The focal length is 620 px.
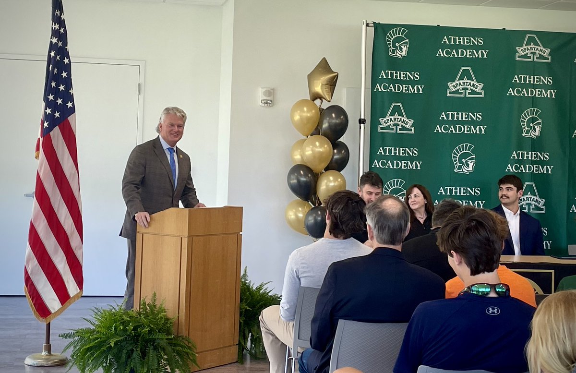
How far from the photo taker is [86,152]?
23.2 feet

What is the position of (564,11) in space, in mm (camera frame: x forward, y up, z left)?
(7270, 2060, -3254)

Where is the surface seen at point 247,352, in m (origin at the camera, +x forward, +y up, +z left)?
(4.69, -1.26, 0.30)

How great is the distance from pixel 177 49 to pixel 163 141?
2.76 metres

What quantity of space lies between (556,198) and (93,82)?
5.41 meters

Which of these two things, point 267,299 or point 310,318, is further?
point 267,299

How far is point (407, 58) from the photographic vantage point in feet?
22.3

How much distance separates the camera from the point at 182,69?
23.7ft

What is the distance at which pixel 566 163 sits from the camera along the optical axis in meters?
6.96

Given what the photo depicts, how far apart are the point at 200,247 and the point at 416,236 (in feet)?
6.13

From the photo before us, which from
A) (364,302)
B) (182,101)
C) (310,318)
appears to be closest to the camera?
(364,302)

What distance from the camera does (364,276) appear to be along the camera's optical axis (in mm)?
2516

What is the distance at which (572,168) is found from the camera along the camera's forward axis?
22.9 ft

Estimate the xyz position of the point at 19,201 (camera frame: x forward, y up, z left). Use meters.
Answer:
(6.97, -0.17, 3.02)

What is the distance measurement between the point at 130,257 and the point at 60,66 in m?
1.48

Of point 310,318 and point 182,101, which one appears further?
point 182,101

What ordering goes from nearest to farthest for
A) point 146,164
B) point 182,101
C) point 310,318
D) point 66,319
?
point 310,318 < point 146,164 < point 66,319 < point 182,101

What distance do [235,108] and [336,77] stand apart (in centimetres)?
117

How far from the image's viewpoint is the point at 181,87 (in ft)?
23.7

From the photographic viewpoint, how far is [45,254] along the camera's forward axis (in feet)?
14.2

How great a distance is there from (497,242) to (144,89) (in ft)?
18.6

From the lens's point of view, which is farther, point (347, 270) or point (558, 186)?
point (558, 186)

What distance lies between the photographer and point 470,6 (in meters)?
7.12
